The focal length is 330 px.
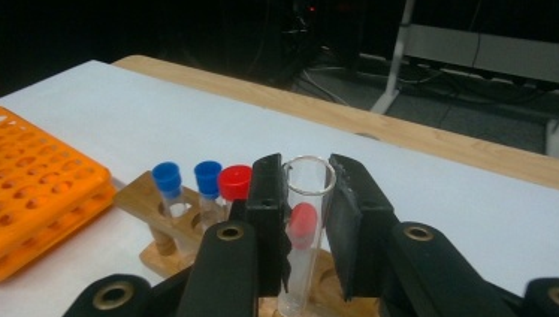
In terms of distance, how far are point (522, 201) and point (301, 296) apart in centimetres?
32.1

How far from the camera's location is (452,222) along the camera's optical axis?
1.040 ft

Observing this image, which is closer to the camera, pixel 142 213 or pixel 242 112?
pixel 142 213

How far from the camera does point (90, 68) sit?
0.612 meters

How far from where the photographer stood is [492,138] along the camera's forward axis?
1514 mm

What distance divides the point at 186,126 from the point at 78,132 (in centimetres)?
14.9

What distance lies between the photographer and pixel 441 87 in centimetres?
188.4

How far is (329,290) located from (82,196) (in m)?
0.236

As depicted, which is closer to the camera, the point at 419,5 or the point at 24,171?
the point at 24,171

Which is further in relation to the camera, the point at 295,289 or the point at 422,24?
the point at 422,24

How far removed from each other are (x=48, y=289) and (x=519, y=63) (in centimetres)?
178.3

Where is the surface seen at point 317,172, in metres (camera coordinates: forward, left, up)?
(0.083, -0.010, -0.004)

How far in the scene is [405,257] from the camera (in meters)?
0.062

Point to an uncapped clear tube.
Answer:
(302, 237)

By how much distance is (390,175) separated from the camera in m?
0.370

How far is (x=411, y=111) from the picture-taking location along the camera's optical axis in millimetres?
1692

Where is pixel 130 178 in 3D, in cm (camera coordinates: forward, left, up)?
(36.8, 17.1, -2.3)

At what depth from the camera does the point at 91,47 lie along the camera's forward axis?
1.319 m
